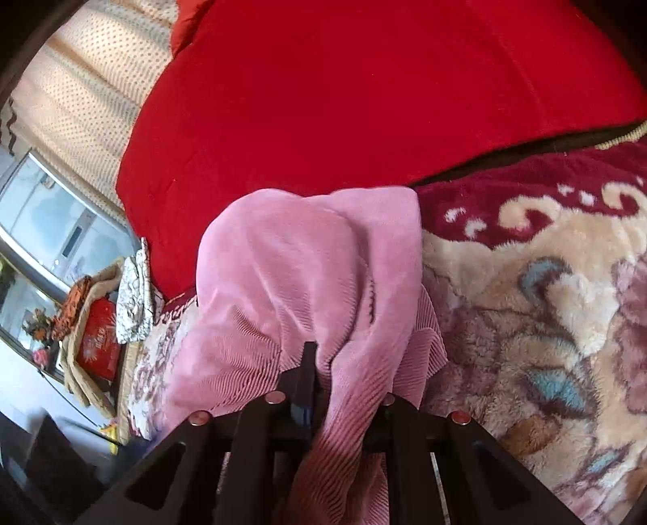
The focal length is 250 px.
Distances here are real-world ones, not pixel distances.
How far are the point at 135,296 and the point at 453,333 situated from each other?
0.898 metres

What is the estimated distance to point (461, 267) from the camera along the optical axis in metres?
0.152

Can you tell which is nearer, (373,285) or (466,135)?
(373,285)

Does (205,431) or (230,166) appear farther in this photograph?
(230,166)

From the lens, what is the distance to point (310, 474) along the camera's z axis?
6.9 cm

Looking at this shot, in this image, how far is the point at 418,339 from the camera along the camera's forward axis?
123mm

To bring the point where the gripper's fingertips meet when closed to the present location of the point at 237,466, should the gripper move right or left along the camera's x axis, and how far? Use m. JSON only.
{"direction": "left", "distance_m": 0.025}

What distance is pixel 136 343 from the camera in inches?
27.63

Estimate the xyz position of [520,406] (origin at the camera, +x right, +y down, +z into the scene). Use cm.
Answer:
(9.7, 6.2, 8.5)

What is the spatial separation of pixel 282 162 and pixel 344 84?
5.57 inches

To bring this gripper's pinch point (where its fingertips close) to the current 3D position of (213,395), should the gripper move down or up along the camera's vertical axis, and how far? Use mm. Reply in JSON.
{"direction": "down", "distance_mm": 22}

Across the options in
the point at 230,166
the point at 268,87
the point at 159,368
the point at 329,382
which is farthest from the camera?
the point at 159,368

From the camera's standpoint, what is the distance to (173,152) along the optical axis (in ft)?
1.354

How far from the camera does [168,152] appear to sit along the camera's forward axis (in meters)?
0.420

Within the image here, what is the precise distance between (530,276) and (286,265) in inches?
5.69

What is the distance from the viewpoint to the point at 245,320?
13.5 centimetres

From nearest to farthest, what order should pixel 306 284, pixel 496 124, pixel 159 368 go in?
pixel 306 284 < pixel 496 124 < pixel 159 368

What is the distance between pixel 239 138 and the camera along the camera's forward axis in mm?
329

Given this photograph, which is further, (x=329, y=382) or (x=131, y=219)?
(x=131, y=219)

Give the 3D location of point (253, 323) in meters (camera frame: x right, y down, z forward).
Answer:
(-0.042, 0.022, 0.133)

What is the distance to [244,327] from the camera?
0.437ft

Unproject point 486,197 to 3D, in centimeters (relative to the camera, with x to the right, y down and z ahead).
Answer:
(13.0, -7.2, 16.5)

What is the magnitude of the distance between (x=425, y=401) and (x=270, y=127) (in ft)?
1.197

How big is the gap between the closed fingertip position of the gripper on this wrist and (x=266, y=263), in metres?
0.058

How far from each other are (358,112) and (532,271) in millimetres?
240

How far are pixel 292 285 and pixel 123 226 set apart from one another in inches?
57.42

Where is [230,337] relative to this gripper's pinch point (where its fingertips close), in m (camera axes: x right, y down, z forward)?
(-0.056, -0.006, 0.002)
